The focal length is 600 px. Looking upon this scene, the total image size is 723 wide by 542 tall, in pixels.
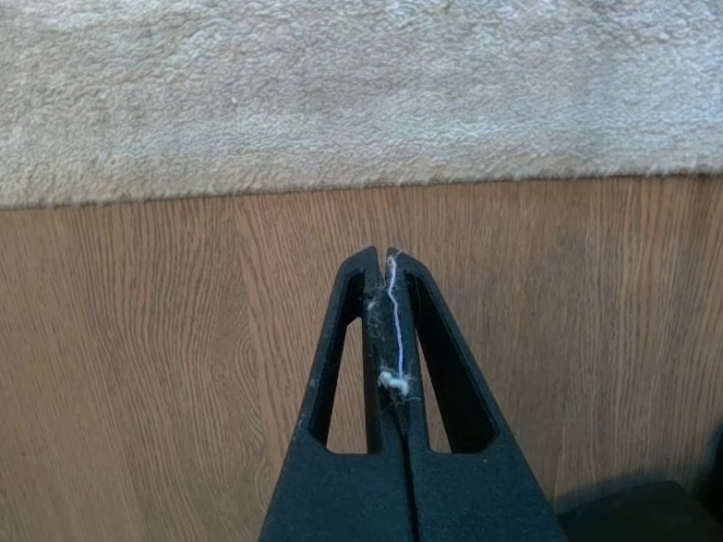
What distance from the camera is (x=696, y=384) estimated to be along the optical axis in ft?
1.66

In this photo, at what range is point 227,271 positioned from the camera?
0.46 meters

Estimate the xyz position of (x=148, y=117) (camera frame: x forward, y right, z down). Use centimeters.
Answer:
(40.9, -14.5, -10.4)

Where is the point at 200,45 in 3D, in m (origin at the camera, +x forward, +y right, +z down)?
(0.392, -0.104, -0.145)

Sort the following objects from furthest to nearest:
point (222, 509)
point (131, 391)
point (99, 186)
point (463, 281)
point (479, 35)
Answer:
point (222, 509) > point (131, 391) > point (463, 281) > point (99, 186) > point (479, 35)

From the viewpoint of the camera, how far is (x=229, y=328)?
0.48 meters

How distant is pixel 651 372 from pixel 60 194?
48.1 centimetres

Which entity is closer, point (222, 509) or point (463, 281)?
point (463, 281)

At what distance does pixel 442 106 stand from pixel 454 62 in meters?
0.03

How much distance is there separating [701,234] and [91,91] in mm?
444

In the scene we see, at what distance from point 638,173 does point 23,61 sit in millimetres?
426

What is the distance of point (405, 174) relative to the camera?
0.43 m

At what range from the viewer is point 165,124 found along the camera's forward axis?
0.41 meters

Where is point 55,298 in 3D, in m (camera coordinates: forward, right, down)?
(0.471, -0.245, 0.022)

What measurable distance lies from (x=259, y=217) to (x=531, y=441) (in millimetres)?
300

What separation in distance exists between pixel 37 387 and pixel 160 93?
282mm

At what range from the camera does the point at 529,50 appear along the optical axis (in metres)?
0.40

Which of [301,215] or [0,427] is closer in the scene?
[301,215]

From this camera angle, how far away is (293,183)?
427mm

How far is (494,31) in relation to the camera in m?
0.39

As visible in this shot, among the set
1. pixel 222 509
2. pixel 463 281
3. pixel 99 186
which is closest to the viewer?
pixel 99 186

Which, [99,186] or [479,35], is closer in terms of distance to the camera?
[479,35]

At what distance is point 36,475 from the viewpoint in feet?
1.77
